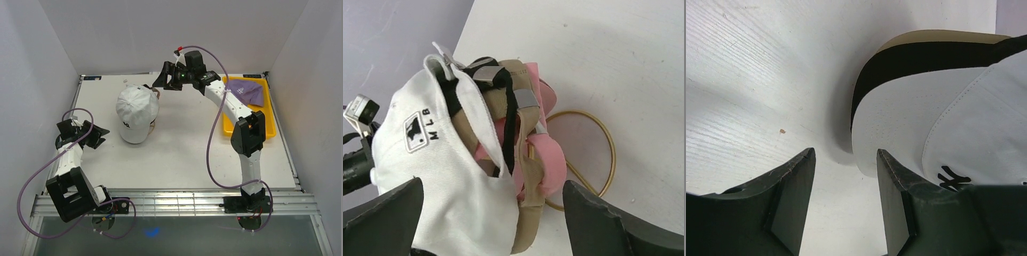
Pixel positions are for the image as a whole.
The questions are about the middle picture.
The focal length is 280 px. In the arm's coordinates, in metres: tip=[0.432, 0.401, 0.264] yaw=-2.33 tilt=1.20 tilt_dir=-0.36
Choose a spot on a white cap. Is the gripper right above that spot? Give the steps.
White cap: pixel (455, 172)
Spot straight below the gripper: (550, 187)
Gap right in the picture ~ -0.046 m
Gap up in the picture ~ 0.010 m
Picture right, in the arm's axes = (cos(yaw), sin(yaw)) = (cos(-2.33), sin(-2.33)) = (-0.688, -0.725)
Picture up, in the arm's axes = (-sin(yaw), cos(yaw)) = (0.725, -0.688)
Move = gap right * picture right + gap up * picture up = -0.046 * (-0.688, -0.725) + 0.010 * (0.725, -0.688) = (0.039, 0.026) m
Target = tip + move = (0.432, 0.401) + (0.039, 0.026) = (0.471, 0.427) m
Length of the move = sqrt(0.039**2 + 0.026**2) = 0.047 m
Lined up (within 0.02 m)? 0.047 >= 0.02, so no
